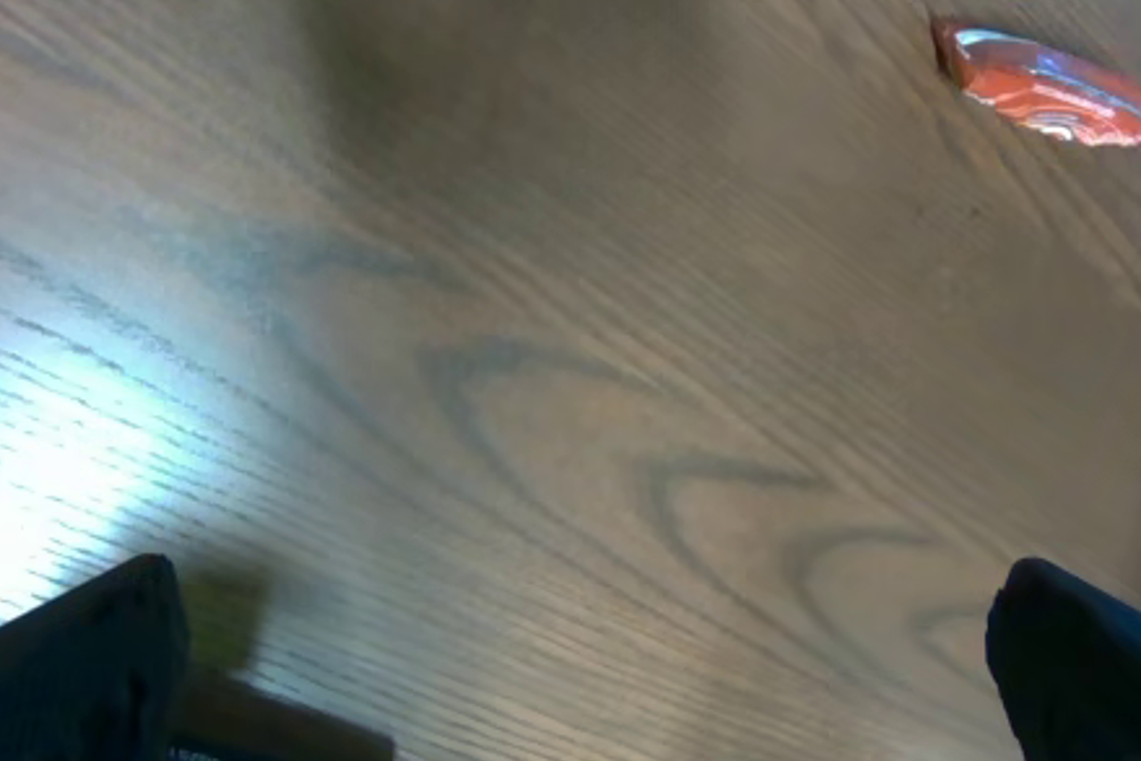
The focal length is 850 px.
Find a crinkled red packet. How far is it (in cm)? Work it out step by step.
Pixel: (1074, 99)
Edges: (1041, 130), (1067, 56)
Apparent size = √((1067 − 1041)² + (130 − 56)²) = 78 px
True size ≈ 4.1 cm
Depth = focal length × true size ÷ apparent size = 850 × 4.1 ÷ 78 = 44.7 cm
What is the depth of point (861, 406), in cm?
43.6
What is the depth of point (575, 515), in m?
0.383
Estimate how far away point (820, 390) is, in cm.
42.5
